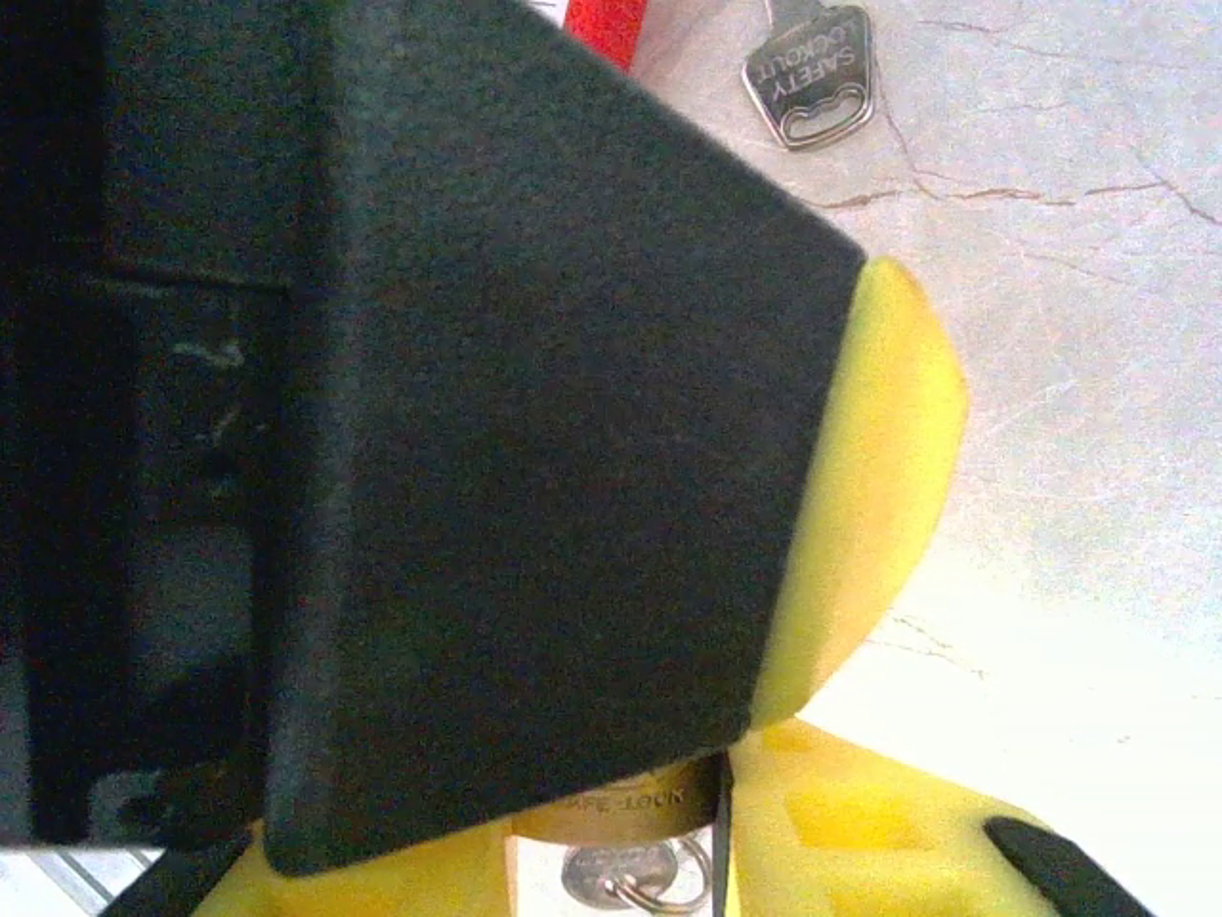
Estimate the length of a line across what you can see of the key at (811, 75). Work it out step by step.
True size ≈ 2.4 cm
Opposite edges: (741, 75), (873, 75)
Size in pixels = 873 - 741 = 132 px
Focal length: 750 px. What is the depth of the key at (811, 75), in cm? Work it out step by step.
Depth = focal length × true size / size in pixels = 750 × 2.4 / 132 = 13.6 cm
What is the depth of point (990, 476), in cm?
13.2
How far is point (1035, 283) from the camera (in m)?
0.126
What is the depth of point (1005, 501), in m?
0.132
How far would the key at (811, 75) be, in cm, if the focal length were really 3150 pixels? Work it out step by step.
Depth = focal length × true size / size in pixels = 3150 × 2.4 / 132 = 57.3 cm
